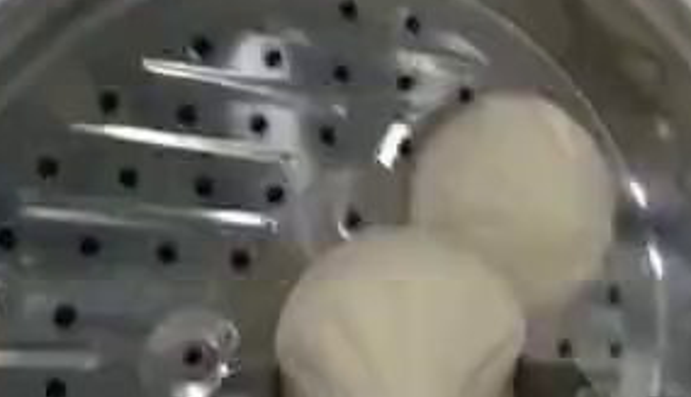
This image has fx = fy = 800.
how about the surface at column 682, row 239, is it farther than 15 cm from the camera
yep
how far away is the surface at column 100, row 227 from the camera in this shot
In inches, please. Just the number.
10
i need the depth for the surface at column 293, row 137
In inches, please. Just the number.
11
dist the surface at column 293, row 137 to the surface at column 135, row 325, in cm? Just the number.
8
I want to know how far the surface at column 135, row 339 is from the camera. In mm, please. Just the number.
259
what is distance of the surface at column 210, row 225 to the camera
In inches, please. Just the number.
11
